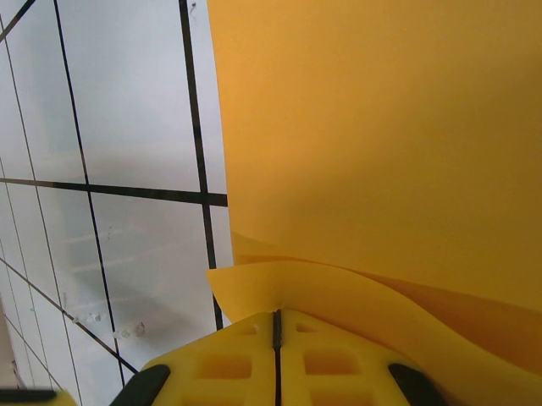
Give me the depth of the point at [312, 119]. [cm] approx. 7.6 centimeters
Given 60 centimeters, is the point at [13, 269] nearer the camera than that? yes
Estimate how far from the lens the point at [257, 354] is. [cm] approx. 6.7 centimeters
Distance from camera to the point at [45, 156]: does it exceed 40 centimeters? no
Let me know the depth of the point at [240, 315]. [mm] approx. 100 millimeters
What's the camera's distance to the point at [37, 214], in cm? approx. 25.4 centimeters
